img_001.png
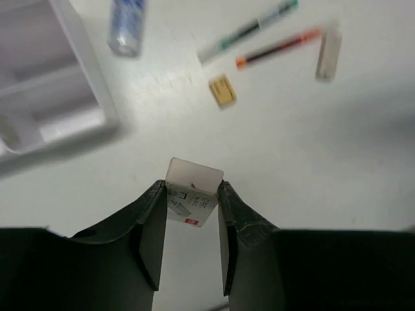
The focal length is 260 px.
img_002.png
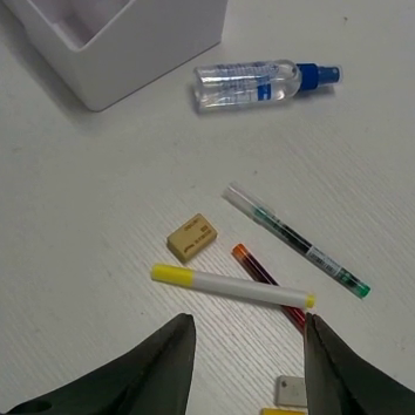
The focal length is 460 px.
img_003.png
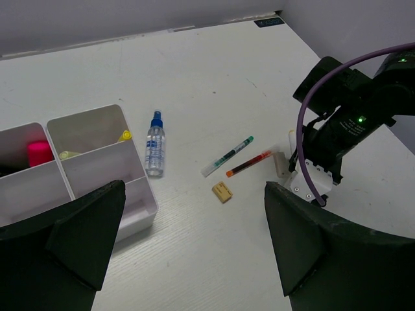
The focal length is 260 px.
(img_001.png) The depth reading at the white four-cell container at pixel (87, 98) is 30.0 centimetres.
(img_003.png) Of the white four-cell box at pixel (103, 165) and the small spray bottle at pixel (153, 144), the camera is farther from the small spray bottle.
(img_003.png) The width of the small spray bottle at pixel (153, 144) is 3.4 centimetres.
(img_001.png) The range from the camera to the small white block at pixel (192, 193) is 13.7 centimetres.
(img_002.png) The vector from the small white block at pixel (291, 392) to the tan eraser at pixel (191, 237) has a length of 13.7 centimetres.
